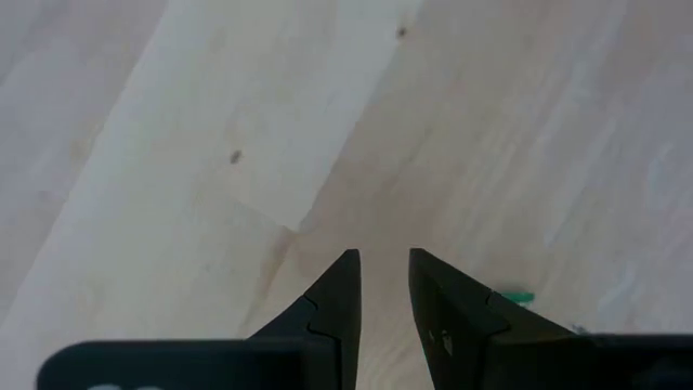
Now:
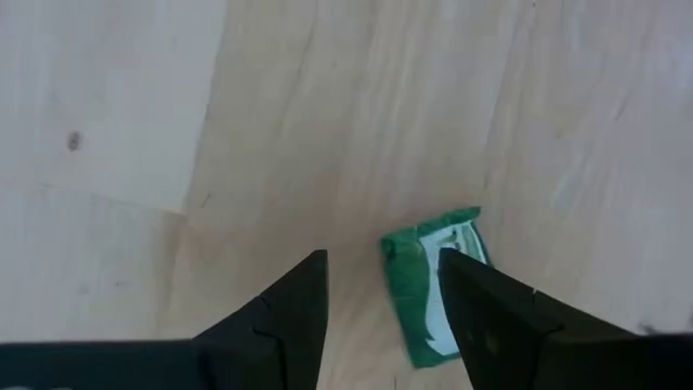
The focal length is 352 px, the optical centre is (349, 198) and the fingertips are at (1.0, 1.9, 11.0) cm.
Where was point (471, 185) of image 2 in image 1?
[531, 272]
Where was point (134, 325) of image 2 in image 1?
[233, 308]
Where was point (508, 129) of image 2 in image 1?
[573, 236]
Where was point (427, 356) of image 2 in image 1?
out of view
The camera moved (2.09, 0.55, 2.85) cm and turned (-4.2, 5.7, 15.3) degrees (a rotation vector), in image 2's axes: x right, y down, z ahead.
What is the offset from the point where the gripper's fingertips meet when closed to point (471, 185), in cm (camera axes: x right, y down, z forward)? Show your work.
Match in image 1: (531, 272)
Lens distortion: small
Without the rotation = (531, 272) rotated by (4.2, -5.7, -15.3) degrees = (497, 200)
Parallax in x = 497 - 471 = 26 px
Pixels from centre = 497 - 349 = 148 px
Depth = (focal length · move right - pixels from centre · move ahead) / parallax = (352 · 2.09 - 148 · 2.85) / 26 = (735.68 - 421.8) / 26 = 313.88 / 26 = 12.1 cm
Right of the camera = (x - centre x) · depth / focal length = (471 - 349) · 12.1 / 352 = 4.2 cm
Down from the camera = (y - centre y) · depth / focal length = (185 - 198) · 12.1 / 352 = -0.4 cm
From the fingertips = (right, down, depth) - fingertips = (4.2, -0.4, 12.1) - (1.0, 1.9, 11.0) = (3.2, -2.3, 1.1) cm
Between the fingers? no
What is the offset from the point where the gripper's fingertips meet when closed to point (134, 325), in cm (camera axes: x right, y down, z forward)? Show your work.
Match in image 1: (233, 308)
Lens distortion: small
Without the rotation = (233, 308) rotated by (4.2, -5.7, -15.3) degrees = (227, 315)
Parallax in x = 227 - 134 = 93 px
Pixels from centre = 227 - 349 = -122 px
Depth = (focal length · move right - pixels from centre · move ahead) / parallax = (352 · 2.09 - (-122) · 2.85) / 93 = (735.68 - (-347.7)) / 93 = 1083.38 / 93 = 11.6 cm
Right of the camera = (x - centre x) · depth / focal length = (134 - 349) · 11.6 / 352 = -7.1 cm
Down from the camera = (y - centre y) · depth / focal length = (325 - 198) · 11.6 / 352 = 4.2 cm
From the fingertips = (right, down, depth) - fingertips = (-7.1, 4.2, 11.6) - (1.0, 1.9, 11.0) = (-8.1, 2.3, 0.6) cm
Between the fingers? no
